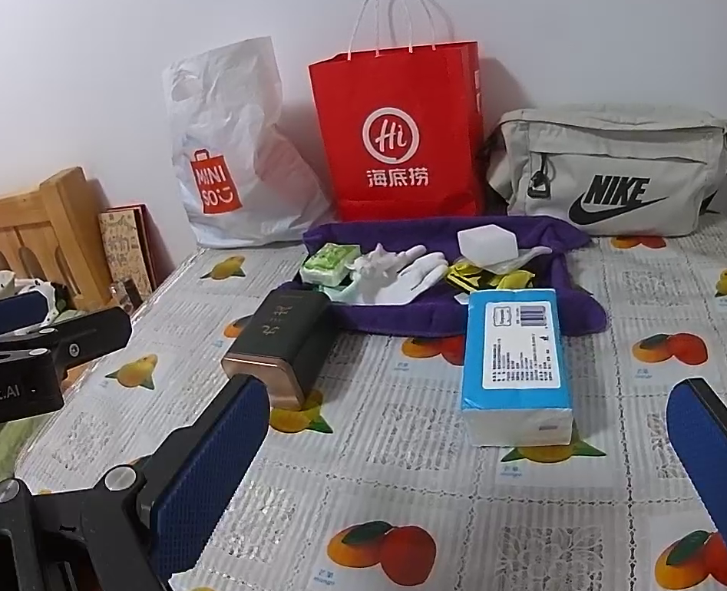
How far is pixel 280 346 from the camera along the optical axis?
0.458 meters

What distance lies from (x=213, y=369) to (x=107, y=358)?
0.192 m

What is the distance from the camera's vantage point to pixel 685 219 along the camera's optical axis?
0.558 meters

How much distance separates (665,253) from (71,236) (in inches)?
49.12

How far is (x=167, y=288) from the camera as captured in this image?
2.382 ft

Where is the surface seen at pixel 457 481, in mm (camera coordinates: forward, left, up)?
(366, -71, -155)

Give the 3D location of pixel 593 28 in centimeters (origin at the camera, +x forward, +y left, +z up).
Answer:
(57.7, -33.8, 40.9)

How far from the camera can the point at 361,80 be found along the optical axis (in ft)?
2.027

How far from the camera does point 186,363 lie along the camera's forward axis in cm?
56.4

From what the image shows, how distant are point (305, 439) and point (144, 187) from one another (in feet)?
2.687

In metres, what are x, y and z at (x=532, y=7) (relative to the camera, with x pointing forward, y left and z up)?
(0.589, -0.240, 0.439)

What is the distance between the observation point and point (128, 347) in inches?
24.04

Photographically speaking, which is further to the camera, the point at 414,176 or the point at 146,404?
the point at 414,176

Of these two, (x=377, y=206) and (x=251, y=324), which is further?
(x=377, y=206)

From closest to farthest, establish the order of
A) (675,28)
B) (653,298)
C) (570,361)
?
(570,361)
(653,298)
(675,28)

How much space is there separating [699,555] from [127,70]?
1178mm

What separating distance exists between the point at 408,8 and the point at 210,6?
1.244ft

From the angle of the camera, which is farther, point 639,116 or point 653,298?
point 639,116

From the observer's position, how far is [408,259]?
635mm

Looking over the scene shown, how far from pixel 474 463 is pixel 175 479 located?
1.110ft

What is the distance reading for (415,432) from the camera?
1.385 feet

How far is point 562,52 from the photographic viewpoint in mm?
615

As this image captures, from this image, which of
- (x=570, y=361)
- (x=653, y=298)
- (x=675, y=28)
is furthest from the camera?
(x=675, y=28)
